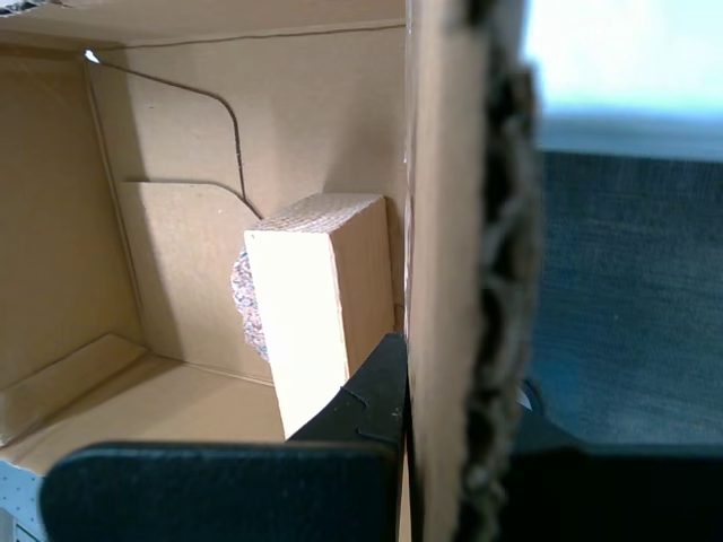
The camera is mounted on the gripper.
How much distance separates the camera from pixel 615,228, in cm? Round it.

19

Depth check: is pixel 334,424 in front of pixel 662,89 from the camera's point of view? Reply YES or NO.

YES

From the camera, how far is pixel 705,263, in cm? Round it.

18

Depth estimate for pixel 671,78, please. Report lengths in cm. Round it.

17

Let me know whether pixel 642,435 is farther from the camera than 47 centimeters. Reply YES or NO.

NO

Give me the depth of pixel 628,153. Report lengths in cm. Round it.

18

